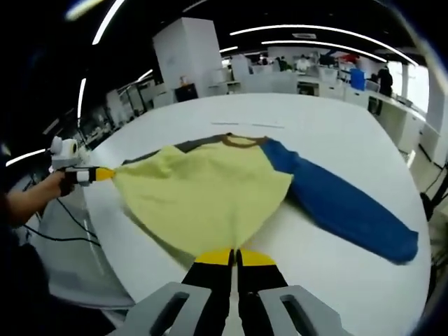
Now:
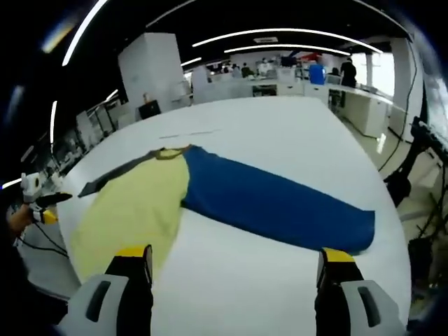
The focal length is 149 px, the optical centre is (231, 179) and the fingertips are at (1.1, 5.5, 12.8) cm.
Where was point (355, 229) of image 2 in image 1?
[403, 243]
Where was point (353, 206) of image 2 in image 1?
[404, 224]
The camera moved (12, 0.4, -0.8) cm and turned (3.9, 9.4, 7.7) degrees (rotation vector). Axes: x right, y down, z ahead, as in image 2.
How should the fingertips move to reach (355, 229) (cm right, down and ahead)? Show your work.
In image 1: (403, 243)
Lens distortion: too large to triangulate
Estimated depth ≈ 14.2 cm
Right of the camera ≈ 16.8 cm
Down from the camera ≈ 6.8 cm
From the fingertips = (right, down, depth) - fingertips = (16.8, 6.8, 14.2) - (1.1, 5.5, 12.8) = (15.7, 1.3, 1.4) cm
Between the fingers? no
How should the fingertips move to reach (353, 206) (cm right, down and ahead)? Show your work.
In image 1: (404, 224)
Lens distortion: too large to triangulate
Estimated depth ≈ 16.9 cm
Right of the camera ≈ 18.5 cm
Down from the camera ≈ 4.0 cm
From the fingertips = (right, down, depth) - fingertips = (18.5, 4.0, 16.9) - (1.1, 5.5, 12.8) = (17.4, -1.5, 4.1) cm
Between the fingers? no
